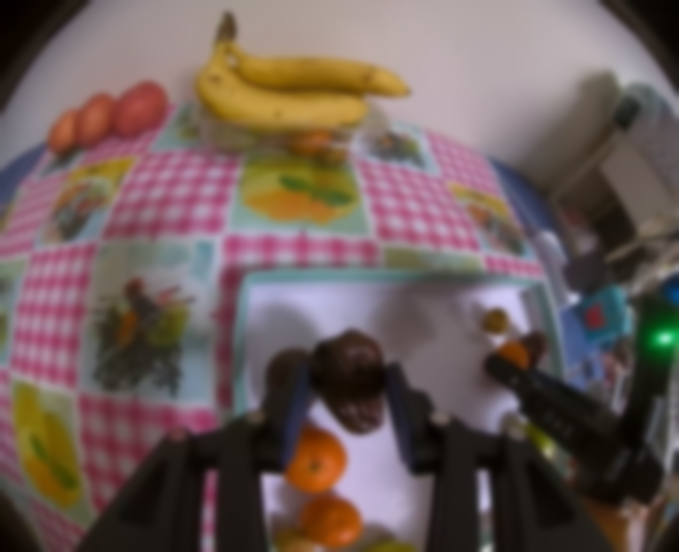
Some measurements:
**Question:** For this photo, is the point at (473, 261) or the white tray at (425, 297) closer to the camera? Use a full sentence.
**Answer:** Of the point at (473, 261) and the white tray at (425, 297), the one in front from the camera's view is the white tray at (425, 297).

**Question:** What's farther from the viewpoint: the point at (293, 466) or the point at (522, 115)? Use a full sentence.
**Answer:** Ranking the point at (293, 466) and the point at (522, 115) by depth, the farther comes out as the point at (522, 115).

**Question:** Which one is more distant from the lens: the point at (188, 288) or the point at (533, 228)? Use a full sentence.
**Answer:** Of the point at (188, 288) and the point at (533, 228), the camera is farther from the point at (533, 228).

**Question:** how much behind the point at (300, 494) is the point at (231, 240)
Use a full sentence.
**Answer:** From the viewpoint, the point at (231, 240) is farther than the point at (300, 494) by approximately 4.9 cm.

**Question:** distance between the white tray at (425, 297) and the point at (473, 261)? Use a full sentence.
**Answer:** The Euclidean distance from the white tray at (425, 297) to the point at (473, 261) measures 8.0 cm.

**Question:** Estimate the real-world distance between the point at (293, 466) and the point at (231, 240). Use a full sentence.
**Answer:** The distance from the point at (293, 466) to the point at (231, 240) is 15.7 cm.

